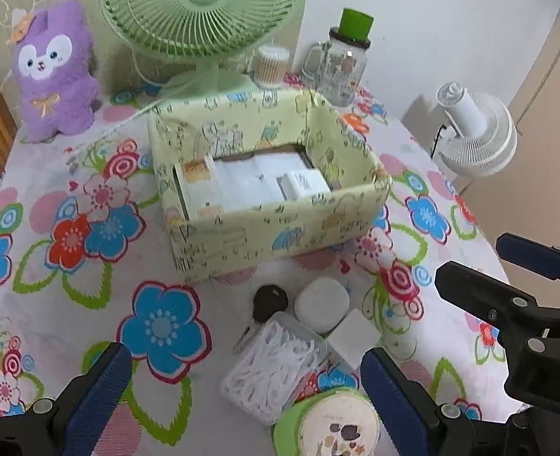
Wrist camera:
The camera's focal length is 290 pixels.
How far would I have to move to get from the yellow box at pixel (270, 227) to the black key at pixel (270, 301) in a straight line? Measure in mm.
77 mm

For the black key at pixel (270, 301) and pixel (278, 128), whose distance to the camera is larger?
pixel (278, 128)

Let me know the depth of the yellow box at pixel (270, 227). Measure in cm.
22 cm

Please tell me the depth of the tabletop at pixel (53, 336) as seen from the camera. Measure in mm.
195 mm

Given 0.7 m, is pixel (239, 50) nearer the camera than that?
yes

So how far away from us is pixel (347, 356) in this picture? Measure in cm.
23 cm

